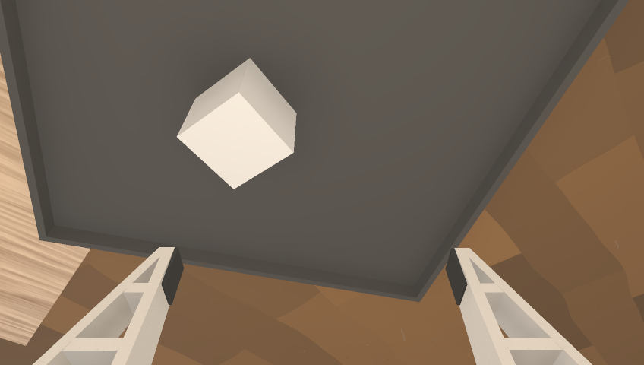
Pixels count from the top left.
### farther from camera: the block near (240,125) or the spot at (528,274)?
A. the block near (240,125)
B. the spot at (528,274)
B

### If I'm looking through this camera, how far away is the tray near (358,98)?
A. 43.8 centimeters
B. 95.4 centimeters
C. 20.1 centimeters
C

### Out of the spot at (500,23) and the spot at (66,125), which is closer in?
A. the spot at (66,125)
B. the spot at (500,23)
B

### Does the camera see the spot at (389,27) at a greater distance than the spot at (244,308)?
A. Yes
B. No
B

### I want to know how far the spot at (357,14) is from the camera.
A. 17.7 centimeters
B. 8.2 centimeters
A

### Work out how far the spot at (538,4) is from the camera's viewpoint.
A. 17.5 centimeters
B. 28.7 centimeters
C. 10.7 centimeters
D. 47.0 centimeters
A

